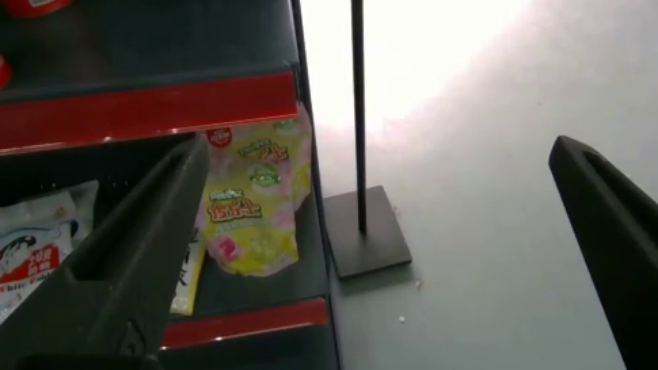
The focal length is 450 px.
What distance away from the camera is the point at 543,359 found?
111.8 centimetres

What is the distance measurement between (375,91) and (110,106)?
1.512m

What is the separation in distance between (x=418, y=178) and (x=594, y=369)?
72.5 centimetres

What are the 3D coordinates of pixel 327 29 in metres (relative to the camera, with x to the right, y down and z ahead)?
(-0.006, -0.741, 2.088)

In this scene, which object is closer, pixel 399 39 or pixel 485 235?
pixel 485 235

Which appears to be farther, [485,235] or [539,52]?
[539,52]

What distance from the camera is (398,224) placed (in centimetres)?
133.6

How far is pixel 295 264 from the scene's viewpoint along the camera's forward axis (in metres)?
0.713

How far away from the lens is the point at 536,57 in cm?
190.1

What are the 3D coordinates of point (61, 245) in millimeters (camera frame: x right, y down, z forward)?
(-418, 95, 712)

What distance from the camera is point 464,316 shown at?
3.946ft

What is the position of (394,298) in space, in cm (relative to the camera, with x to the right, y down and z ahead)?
(18.2, 31.8, 124.9)

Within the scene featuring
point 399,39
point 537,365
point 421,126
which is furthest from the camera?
point 399,39

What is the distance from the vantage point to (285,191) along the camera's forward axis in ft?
2.005

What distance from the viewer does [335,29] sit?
2084 millimetres

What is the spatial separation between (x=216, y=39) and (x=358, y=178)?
78.3cm

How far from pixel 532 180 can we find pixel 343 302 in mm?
769

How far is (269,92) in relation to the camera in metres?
0.369

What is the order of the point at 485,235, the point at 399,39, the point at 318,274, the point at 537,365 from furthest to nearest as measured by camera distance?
the point at 399,39, the point at 485,235, the point at 537,365, the point at 318,274

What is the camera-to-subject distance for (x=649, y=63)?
73.56 inches

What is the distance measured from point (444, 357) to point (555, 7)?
1.835 metres

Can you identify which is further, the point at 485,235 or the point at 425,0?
the point at 425,0

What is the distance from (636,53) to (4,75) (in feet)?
7.549
